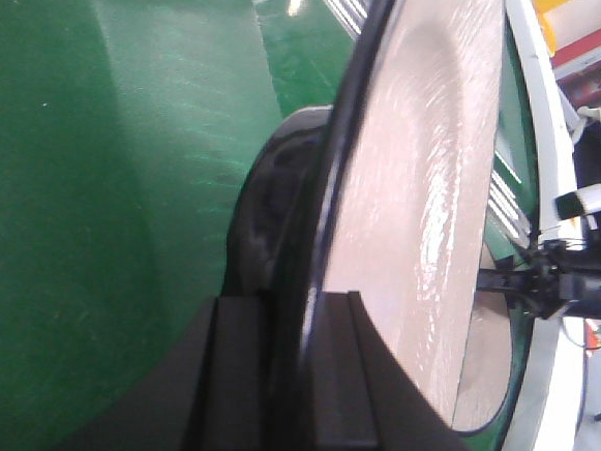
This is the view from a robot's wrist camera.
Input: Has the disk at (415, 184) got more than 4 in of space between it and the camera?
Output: yes
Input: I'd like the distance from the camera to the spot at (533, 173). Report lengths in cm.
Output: Its depth is about 88.0 cm.
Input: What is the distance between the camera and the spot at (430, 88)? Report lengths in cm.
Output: 19.7 cm, roughly.
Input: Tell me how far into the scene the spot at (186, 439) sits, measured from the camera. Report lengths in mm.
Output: It's 69 mm away.
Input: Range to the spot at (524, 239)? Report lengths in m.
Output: I'd estimate 0.780 m.
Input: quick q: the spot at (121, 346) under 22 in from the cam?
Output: yes
